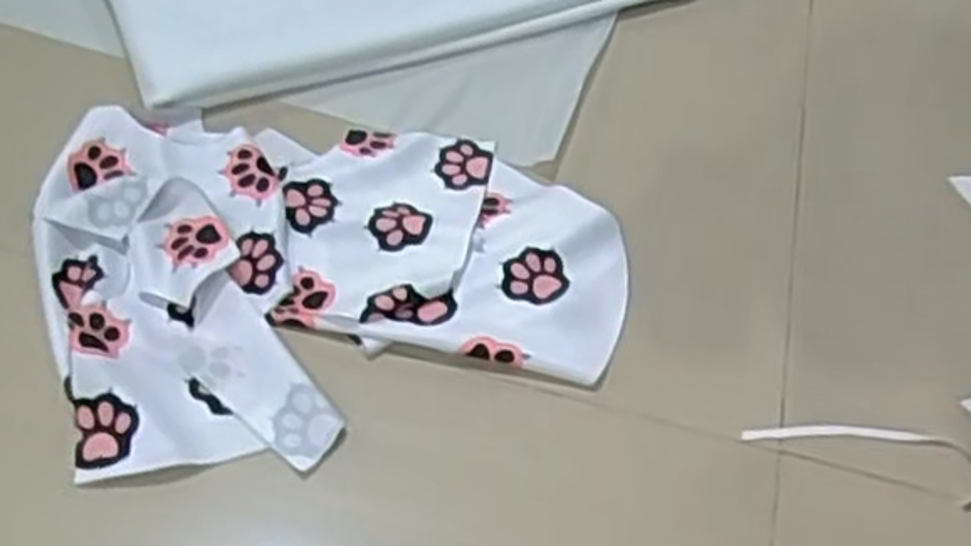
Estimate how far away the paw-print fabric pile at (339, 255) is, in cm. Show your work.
Edge pixels: (39, 296), (627, 266)
True size ≈ 30.0 cm
Size in pixels = √((627 − 39)² + (296 − 266)²) = 589 px
Focal length ≈ 1110 px
Distance = focal length × true size ÷ size in pixels = 1110 × 30.0 ÷ 589 = 56.5 cm
